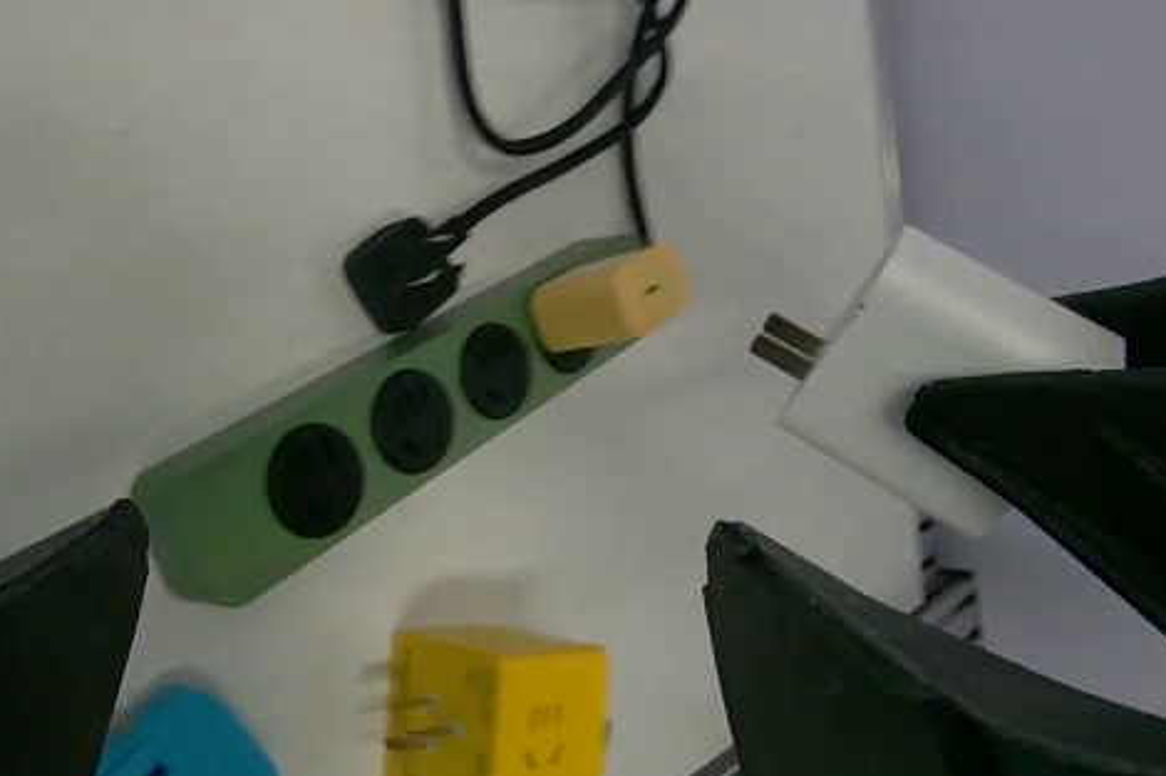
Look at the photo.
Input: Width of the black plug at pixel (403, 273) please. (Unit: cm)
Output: About 4.1cm across.
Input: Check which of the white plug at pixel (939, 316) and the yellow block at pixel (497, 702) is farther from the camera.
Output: The yellow block.
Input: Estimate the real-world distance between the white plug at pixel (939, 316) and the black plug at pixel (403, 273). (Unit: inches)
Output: roughly 7.5in
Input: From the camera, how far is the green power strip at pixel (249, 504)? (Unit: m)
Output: The camera is 0.297m from the green power strip at pixel (249, 504).
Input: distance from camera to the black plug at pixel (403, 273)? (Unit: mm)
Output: Depth: 352mm.
